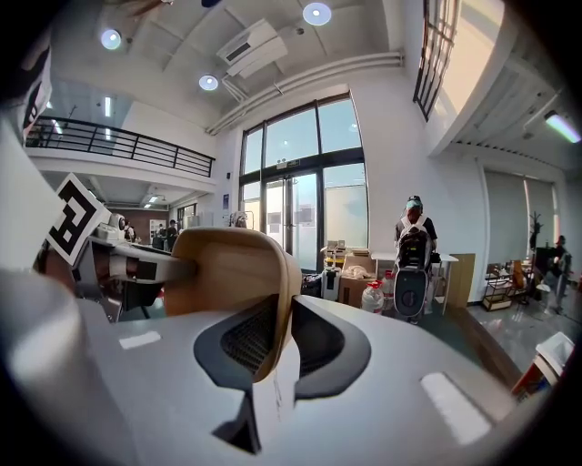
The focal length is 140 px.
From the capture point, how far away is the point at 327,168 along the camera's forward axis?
2.686 m

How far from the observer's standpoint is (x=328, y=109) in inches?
101.07

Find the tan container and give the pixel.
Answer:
(228,268)

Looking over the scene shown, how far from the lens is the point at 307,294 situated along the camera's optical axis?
1743 mm

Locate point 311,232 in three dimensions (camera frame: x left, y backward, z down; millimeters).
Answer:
(-466, -2883, 77)

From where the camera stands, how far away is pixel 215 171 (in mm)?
4143

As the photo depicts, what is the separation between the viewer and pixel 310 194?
288.0 centimetres

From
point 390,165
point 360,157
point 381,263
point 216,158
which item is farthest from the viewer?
point 216,158

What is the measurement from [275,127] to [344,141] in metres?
1.988

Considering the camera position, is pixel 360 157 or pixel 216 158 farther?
pixel 216 158

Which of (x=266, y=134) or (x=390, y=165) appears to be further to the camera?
(x=266, y=134)

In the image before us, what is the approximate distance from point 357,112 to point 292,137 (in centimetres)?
161.6

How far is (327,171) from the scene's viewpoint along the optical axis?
269.3 centimetres

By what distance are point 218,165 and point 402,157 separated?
489.2 centimetres

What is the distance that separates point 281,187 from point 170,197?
562.1 centimetres

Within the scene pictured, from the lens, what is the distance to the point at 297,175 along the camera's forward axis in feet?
9.866

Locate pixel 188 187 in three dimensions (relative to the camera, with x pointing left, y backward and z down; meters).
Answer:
(2.934, -3.402, -1.193)

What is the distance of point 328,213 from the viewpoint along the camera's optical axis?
2703mm
